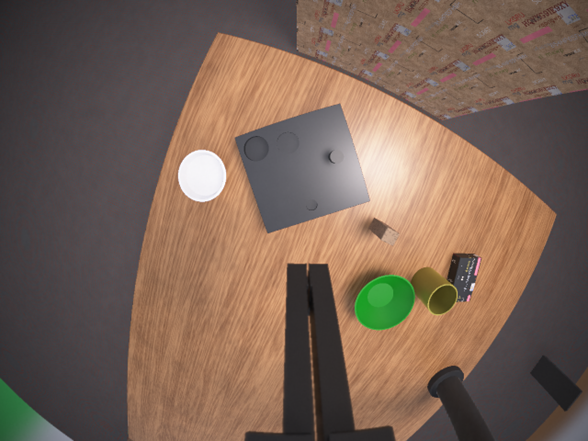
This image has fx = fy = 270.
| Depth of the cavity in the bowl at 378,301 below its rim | 0.030 m |
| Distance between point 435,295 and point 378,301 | 0.103 m |
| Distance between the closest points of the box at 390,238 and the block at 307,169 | 0.031 m |
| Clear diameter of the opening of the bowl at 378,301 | 0.097 m |
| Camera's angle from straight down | 12° |
